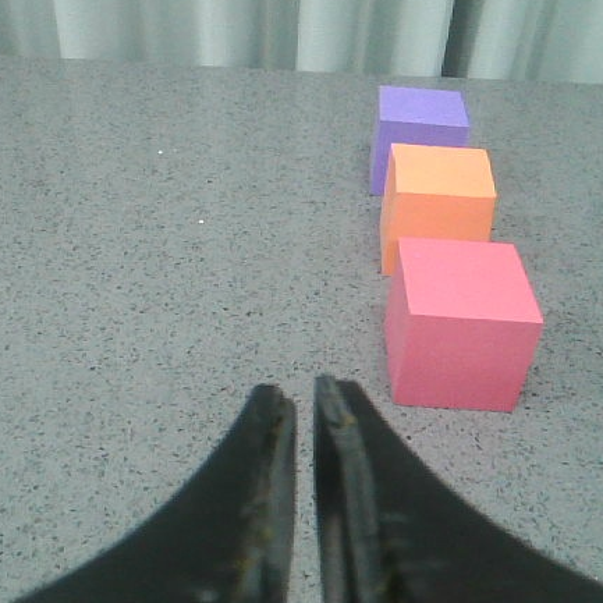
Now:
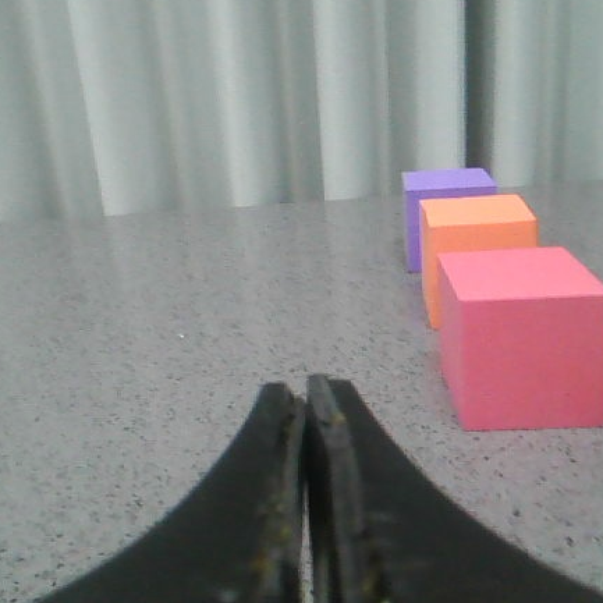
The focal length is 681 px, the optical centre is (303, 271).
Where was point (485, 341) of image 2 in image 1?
[424, 344]
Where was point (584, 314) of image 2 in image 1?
[514, 332]
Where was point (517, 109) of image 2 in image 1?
out of view
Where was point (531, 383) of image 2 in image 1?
[458, 377]
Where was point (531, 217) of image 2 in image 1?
[492, 192]
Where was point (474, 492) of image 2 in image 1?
hidden
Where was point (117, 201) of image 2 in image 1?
[76, 45]
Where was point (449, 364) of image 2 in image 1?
[390, 338]
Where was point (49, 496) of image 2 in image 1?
[24, 442]
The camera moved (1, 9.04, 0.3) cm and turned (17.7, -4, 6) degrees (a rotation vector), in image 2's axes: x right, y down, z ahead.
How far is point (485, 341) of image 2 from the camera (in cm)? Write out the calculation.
In image 1: (424, 344)
Lens distortion: small
Without the rotation = (424, 344) rotated by (-17.7, 4, -6) degrees = (506, 557)
Shift in y = 557 - 341 = 216 px
Pixels from centre = 557 - 271 = 286 px
Depth = (focal length · move down - pixels from centre · move ahead) / shift = (681 · 9.04 - 286 · 0.3) / 216 = (6156.24 - 85.8) / 216 = 6070.44 / 216 = 28.1 cm
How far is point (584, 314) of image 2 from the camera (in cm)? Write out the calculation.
In image 1: (514, 332)
Lens distortion: small
Without the rotation = (514, 332) rotated by (-17.7, 4, -6) degrees = (604, 533)
Shift in y = 533 - 314 = 219 px
Pixels from centre = 533 - 271 = 262 px
Depth = (focal length · move down - pixels from centre · move ahead) / shift = (681 · 9.04 - 262 · 0.3) / 219 = (6156.24 - 78.6) / 219 = 6077.64 / 219 = 27.8 cm
